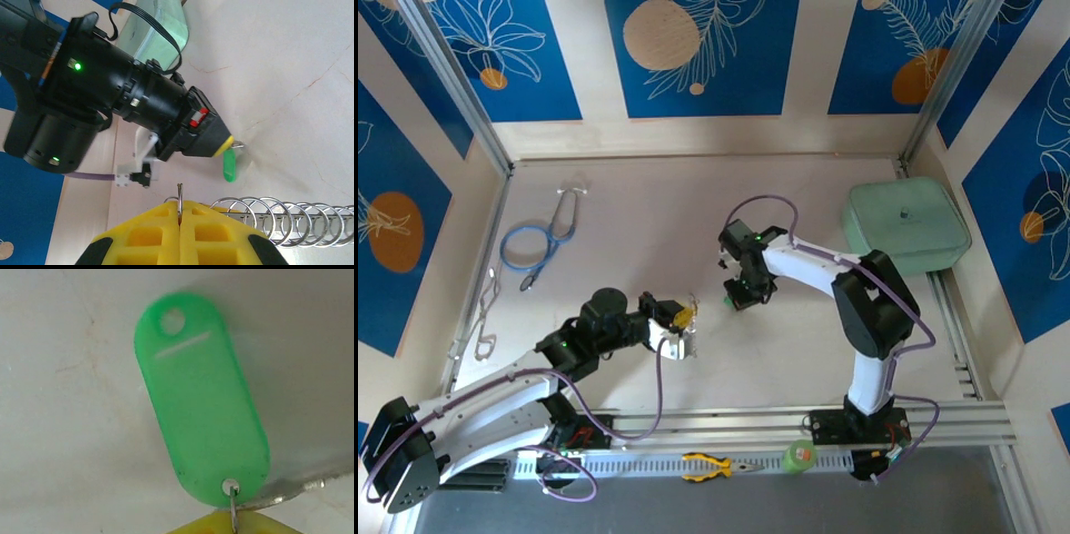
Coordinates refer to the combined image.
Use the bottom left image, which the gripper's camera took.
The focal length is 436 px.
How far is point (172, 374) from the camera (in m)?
0.098
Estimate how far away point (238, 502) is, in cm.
9.7
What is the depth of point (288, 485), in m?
0.115
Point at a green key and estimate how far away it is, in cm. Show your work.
Location: (199, 403)
Edges: (165, 295), (229, 477)
Size in the image = √((229 − 165)² + (477 − 295)²) = 193 px
Physical size ≈ 4.4 cm
Distance = focal length × physical size / size in the image = 436 × 4.4 / 193 = 9.9 cm
